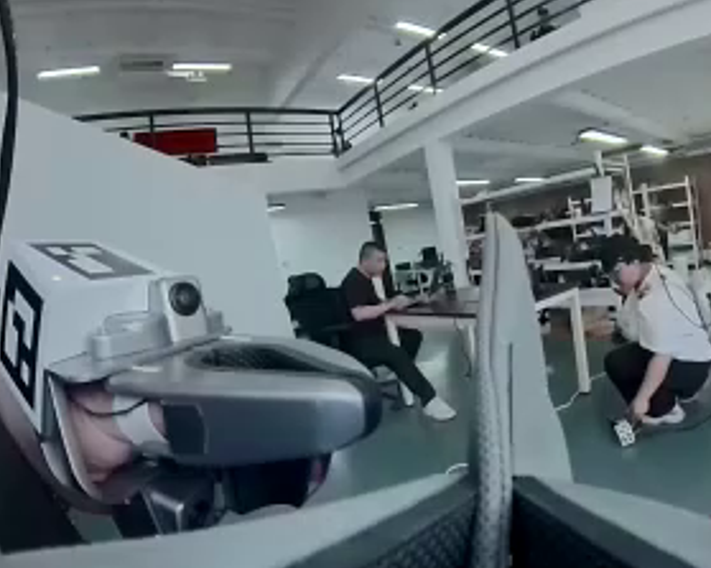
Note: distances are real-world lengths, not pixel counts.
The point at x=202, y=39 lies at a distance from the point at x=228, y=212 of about 427 centimetres.
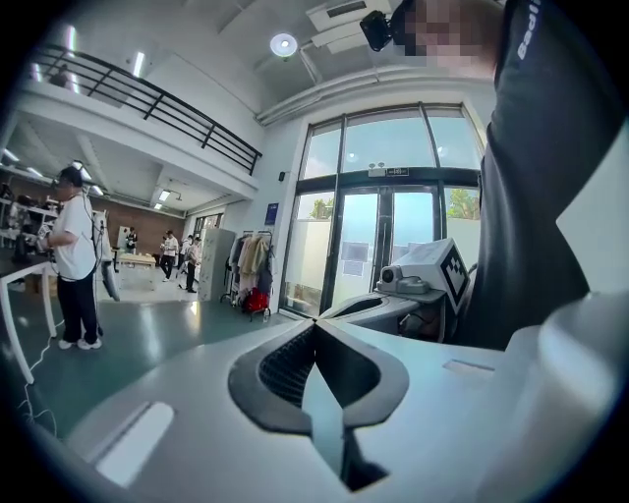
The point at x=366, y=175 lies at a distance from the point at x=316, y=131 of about 187 centimetres.
